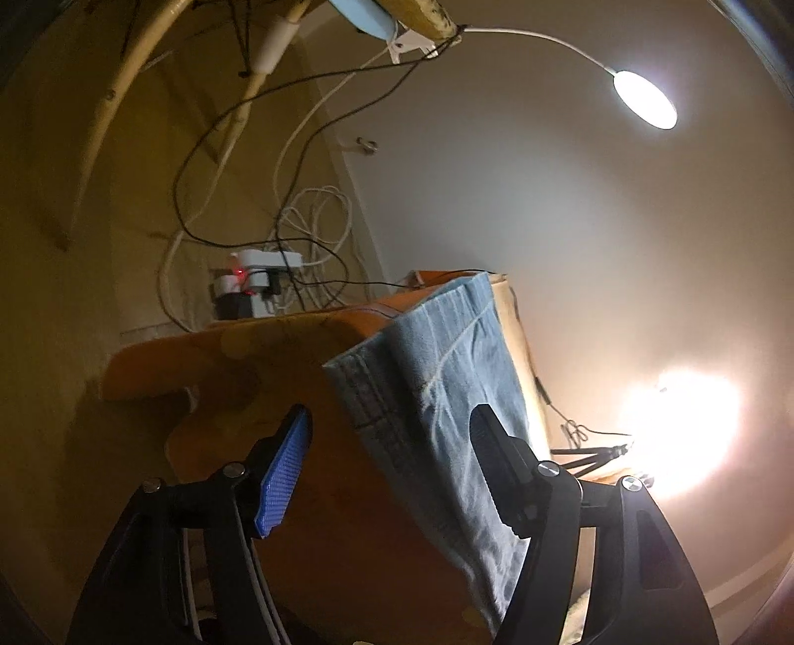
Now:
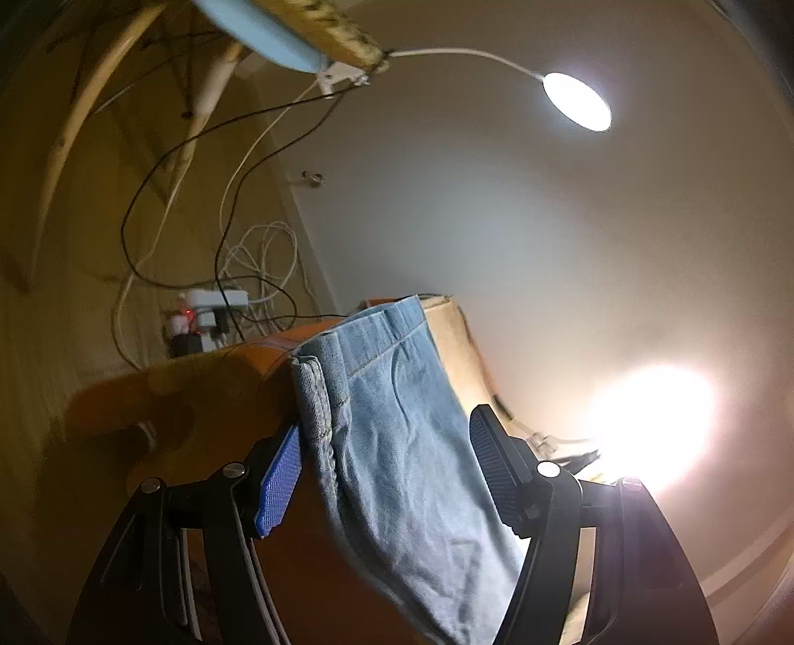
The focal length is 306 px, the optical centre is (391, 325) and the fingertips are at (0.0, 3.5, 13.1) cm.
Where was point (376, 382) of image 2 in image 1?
[462, 357]
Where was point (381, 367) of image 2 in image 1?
[466, 342]
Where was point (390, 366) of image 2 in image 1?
[471, 341]
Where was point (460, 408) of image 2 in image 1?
[519, 388]
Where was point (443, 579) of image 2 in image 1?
[502, 555]
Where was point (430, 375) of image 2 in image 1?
[499, 353]
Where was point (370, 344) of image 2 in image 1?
[459, 318]
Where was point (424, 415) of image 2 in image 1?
[492, 391]
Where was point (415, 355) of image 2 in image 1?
[490, 332]
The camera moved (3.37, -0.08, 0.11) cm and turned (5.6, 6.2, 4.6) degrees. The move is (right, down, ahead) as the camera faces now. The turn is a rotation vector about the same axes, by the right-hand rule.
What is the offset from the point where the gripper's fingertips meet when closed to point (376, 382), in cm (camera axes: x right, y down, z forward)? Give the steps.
In image 1: (462, 357)
Lens distortion: small
With the camera's turn undone = (462, 357) rotated by (-5.6, -6.2, -4.6) degrees = (432, 382)
Shift in x = 432 - 376 = 56 px
Pixels from centre = 432 - 391 = 41 px
Depth = (focal length × move right - pixels from centre × move ahead) / shift = (306 × 3.37 - 41 × 0.11) / 56 = (1031.22 - 4.51) / 56 = 1026.71 / 56 = 18.3 cm
Right of the camera = (x - centre x) × depth / focal length = (376 - 391) × 18.3 / 306 = -0.9 cm
Down from the camera = (y - centre y) × depth / focal length = (382 - 325) × 18.3 / 306 = 3.4 cm
Offset = (right, down, depth) - fingertips = (-0.9, 3.4, 18.3) - (0.0, 3.5, 13.1) = (-0.9, -0.1, 5.2) cm
If I closed now, would that point be between the fingertips? no
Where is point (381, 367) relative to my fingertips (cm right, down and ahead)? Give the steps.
In image 1: (466, 342)
Lens distortion: small
With the camera's turn undone = (466, 342) rotated by (-5.6, -6.2, -4.6) degrees = (435, 367)
Shift in x = 435 - 381 = 54 px
Pixels from centre = 435 - 391 = 44 px
Depth = (focal length × move right - pixels from centre × move ahead) / shift = (306 × 3.37 - 44 × 0.11) / 54 = (1031.22 - 4.84) / 54 = 1026.38 / 54 = 19.0 cm
Right of the camera = (x - centre x) × depth / focal length = (381 - 391) × 19.0 / 306 = -0.6 cm
Down from the camera = (y - centre y) × depth / focal length = (367 - 325) × 19.0 / 306 = 2.6 cm
Offset = (right, down, depth) - fingertips = (-0.6, 2.6, 19.0) - (0.0, 3.5, 13.1) = (-0.6, -0.9, 5.9) cm
If I closed now, would that point be between the fingertips? no
